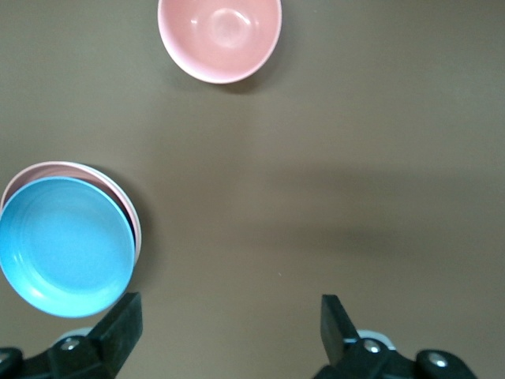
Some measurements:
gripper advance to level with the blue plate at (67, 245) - 27 centimeters
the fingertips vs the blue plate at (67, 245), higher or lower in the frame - lower
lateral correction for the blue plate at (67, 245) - left
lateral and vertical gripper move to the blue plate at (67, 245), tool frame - 26 centimeters left and 5 centimeters down
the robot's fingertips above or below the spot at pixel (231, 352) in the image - above
